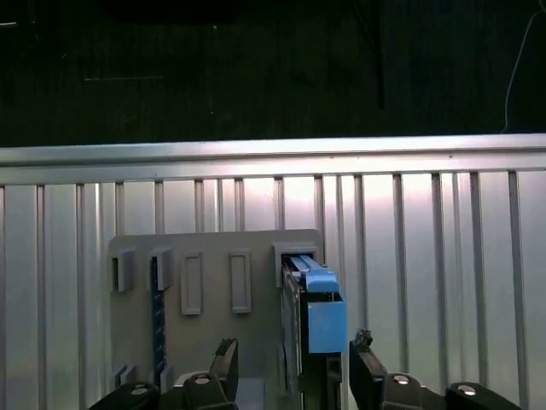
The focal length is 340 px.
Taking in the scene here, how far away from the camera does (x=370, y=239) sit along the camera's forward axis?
338 millimetres

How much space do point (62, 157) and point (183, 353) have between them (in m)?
0.23

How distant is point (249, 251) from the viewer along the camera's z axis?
1.052 feet

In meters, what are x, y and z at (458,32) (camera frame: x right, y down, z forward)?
(0.656, -0.621, 1.175)

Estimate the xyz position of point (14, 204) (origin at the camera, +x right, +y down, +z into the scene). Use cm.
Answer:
(-25.5, -0.5, 33.1)

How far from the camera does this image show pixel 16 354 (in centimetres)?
32.6

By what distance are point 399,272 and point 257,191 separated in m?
0.16

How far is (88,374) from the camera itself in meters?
0.33

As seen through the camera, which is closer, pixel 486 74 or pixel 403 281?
pixel 403 281

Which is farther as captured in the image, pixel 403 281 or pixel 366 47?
pixel 366 47

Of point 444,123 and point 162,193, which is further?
point 444,123

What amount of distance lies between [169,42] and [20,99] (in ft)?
1.76

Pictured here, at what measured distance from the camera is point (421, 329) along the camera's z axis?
0.34 metres

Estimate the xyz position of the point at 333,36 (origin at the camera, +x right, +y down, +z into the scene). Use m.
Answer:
(0.211, -0.597, 1.158)

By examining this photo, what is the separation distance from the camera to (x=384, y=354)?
33.5 centimetres

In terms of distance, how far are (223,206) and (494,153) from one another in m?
0.28

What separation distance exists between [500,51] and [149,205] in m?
1.37

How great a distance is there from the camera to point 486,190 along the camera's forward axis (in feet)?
1.12

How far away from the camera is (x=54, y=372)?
32.6 cm

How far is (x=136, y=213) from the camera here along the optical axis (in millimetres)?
333

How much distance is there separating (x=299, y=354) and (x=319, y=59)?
3.768ft
